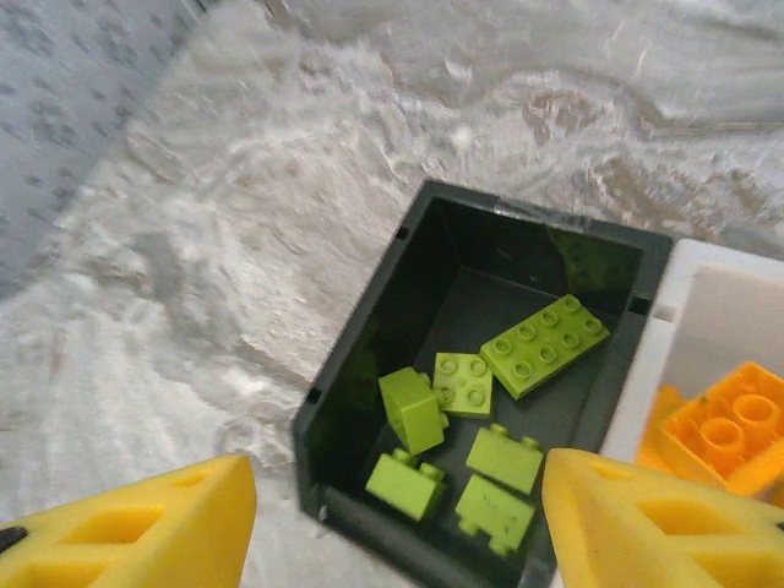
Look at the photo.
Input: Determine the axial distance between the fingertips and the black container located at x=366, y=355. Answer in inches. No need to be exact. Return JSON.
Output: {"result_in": 5}
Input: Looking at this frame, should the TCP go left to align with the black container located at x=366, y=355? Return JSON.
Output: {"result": true}
